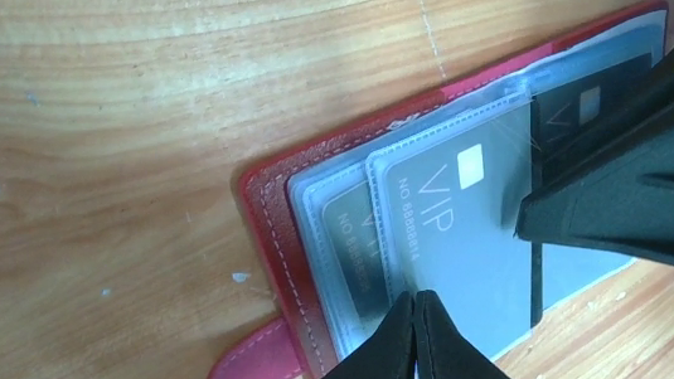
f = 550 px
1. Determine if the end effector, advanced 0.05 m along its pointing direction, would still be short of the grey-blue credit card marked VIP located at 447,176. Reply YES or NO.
NO.
